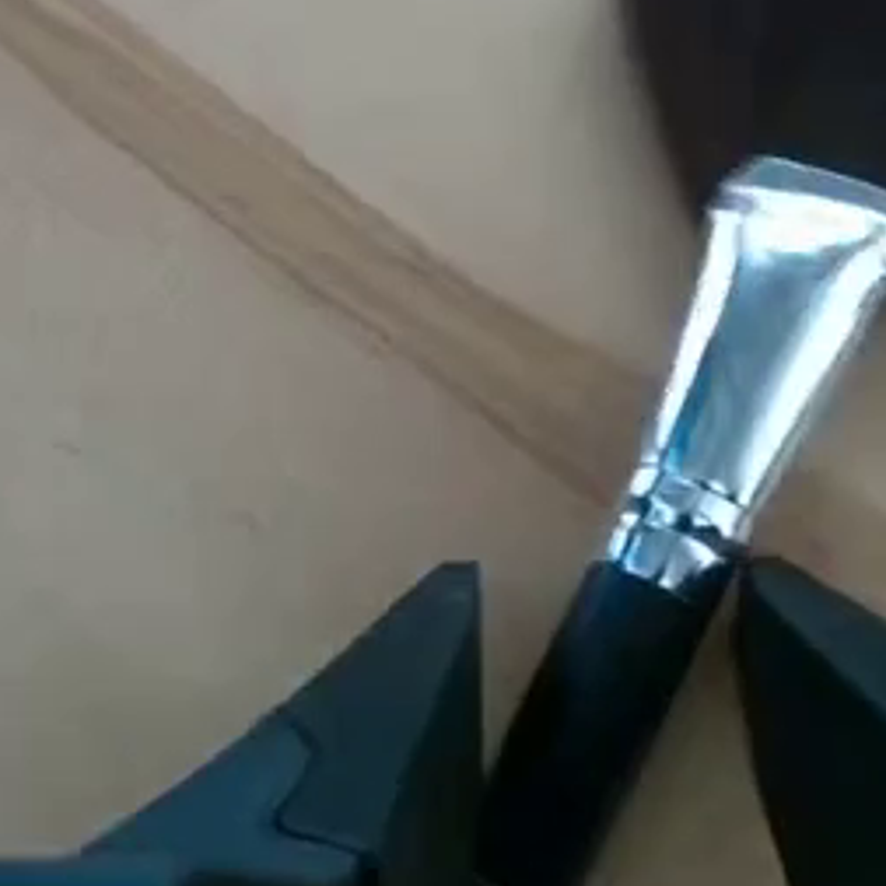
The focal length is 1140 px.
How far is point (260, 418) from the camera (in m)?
0.112
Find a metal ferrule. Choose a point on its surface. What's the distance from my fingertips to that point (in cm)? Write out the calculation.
Where the fingertips would meet: pixel (632, 617), depth ≈ 10.9 cm
Metal ferrule: pixel (814, 236), depth ≈ 9.8 cm
Forward = object depth - fingertip depth = 9.8 - 10.9 = -1.1 cm
Right of the fingertips ≈ 1.5 cm
Down from the fingertips ≈ -3.5 cm
Distance = sqrt(forward^2 + right^2 + down^2) = sqrt((-1.1)^2 + 1.5^2 + (-3.5)^2) = 4.0 cm
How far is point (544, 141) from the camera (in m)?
0.118
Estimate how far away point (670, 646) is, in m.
0.095
